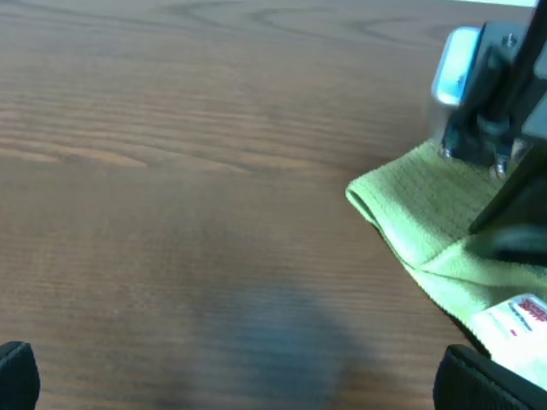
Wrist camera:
- Estimate how far from the lens the spot at column 487, row 49 is. (Unit: centimetres) Use a full sentence.
- The z-distance from the camera to the spot at column 487, row 49 is 16.4 centimeters.
- So how far away from us is the spot at column 546, row 300 in this picture (centimetres)? Use a full sentence.
- Along the camera's viewing axis, the spot at column 546, row 300 is 27.1 centimeters out.
- Checking: how far is the spot at column 487, row 49 from the spot at column 81, row 358 (centimetres)? Use a full sentence.
- A string stretched from the spot at column 487, row 49 to the spot at column 81, row 358 would measure 22.3 centimeters.
